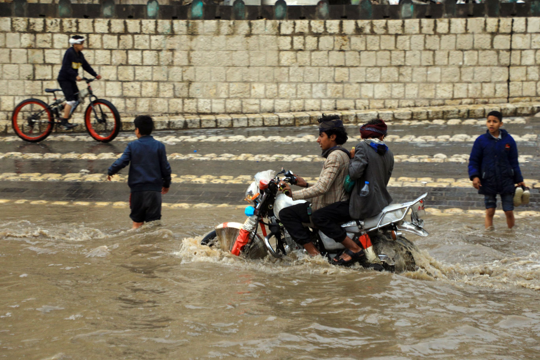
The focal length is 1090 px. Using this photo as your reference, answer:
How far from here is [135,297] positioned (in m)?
8.26

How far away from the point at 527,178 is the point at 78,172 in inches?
291

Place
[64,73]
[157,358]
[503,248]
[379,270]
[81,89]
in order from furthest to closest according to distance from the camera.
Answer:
[81,89]
[64,73]
[503,248]
[379,270]
[157,358]

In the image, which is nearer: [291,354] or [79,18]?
[291,354]

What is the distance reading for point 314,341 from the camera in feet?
22.1

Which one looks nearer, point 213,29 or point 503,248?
point 503,248

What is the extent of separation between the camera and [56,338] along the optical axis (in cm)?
662

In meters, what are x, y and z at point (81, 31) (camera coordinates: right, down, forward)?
(-4.73, -3.75, 27.33)

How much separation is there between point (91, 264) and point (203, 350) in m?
3.77

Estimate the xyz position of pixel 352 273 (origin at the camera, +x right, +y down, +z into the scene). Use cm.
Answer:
(70, 78, 913)

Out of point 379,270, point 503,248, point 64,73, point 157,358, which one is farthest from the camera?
point 64,73

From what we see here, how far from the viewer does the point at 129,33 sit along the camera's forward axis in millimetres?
27547

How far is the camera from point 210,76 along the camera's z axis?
28234 millimetres

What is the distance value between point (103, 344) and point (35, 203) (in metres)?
8.81

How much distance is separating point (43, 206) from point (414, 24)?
1541cm

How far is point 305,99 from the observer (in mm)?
28547

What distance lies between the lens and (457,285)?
8.97m

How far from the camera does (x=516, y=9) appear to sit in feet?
91.1

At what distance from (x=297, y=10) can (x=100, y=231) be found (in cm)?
1653

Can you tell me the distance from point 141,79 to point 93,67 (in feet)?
4.06

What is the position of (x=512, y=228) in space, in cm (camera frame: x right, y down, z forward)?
(280, 56, 1255)

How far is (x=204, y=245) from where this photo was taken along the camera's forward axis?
1026cm

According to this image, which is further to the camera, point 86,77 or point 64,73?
point 86,77
